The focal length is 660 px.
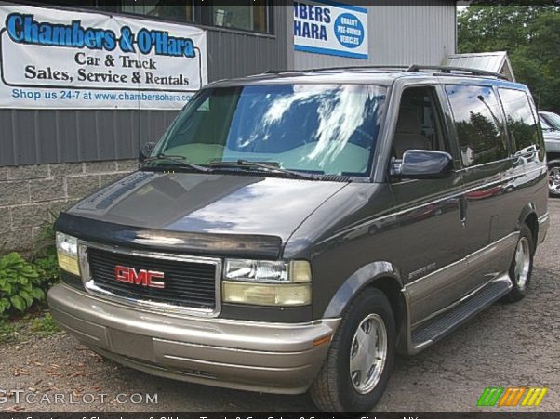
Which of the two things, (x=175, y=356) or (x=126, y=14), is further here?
(x=126, y=14)

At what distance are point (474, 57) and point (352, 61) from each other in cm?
684

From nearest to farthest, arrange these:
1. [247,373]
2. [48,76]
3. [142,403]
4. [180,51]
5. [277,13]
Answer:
[247,373]
[142,403]
[48,76]
[180,51]
[277,13]

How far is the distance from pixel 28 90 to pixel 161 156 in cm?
270

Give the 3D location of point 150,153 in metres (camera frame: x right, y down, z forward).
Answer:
(-1.00, -0.43, 5.12)

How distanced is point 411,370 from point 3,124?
181 inches

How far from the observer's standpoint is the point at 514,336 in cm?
538

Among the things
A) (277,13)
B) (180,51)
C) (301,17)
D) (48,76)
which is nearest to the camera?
(48,76)

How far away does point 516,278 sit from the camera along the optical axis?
20.8ft

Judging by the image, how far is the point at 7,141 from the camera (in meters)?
6.62

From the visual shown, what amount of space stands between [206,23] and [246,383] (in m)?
6.51

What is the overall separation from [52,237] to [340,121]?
12.5 ft

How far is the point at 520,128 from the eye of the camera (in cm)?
637

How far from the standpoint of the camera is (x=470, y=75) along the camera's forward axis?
577cm

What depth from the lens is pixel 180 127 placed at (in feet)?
16.7

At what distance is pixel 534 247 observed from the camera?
6753 mm

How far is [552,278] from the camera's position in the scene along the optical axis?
7343 mm

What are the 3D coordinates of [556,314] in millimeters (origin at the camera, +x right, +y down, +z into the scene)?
(2482, 943, 5981)

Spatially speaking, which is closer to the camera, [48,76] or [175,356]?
[175,356]

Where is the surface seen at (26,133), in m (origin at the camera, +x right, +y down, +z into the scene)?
(-2.59, -0.78, 6.77)

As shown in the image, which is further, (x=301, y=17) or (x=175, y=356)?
(x=301, y=17)

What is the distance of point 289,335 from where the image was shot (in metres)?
3.34

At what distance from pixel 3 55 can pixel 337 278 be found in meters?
4.70
